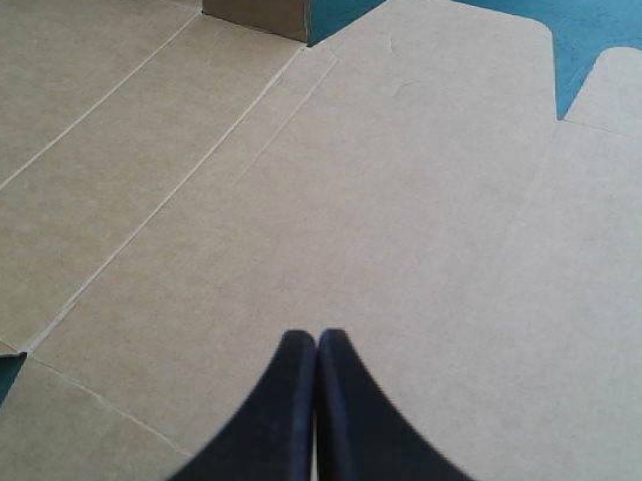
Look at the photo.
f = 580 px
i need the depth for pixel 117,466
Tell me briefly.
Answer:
About 25.8 cm from the camera.
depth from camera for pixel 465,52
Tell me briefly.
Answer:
About 41.6 cm.
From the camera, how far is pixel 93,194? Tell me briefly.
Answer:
The camera is 35.0 cm from pixel 93,194.
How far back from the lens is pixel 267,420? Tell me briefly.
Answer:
About 8.4 cm from the camera.
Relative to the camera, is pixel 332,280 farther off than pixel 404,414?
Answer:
Yes.
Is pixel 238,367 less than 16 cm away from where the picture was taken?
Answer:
No.
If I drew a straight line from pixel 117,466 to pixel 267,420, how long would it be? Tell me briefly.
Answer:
Close to 20.5 cm.
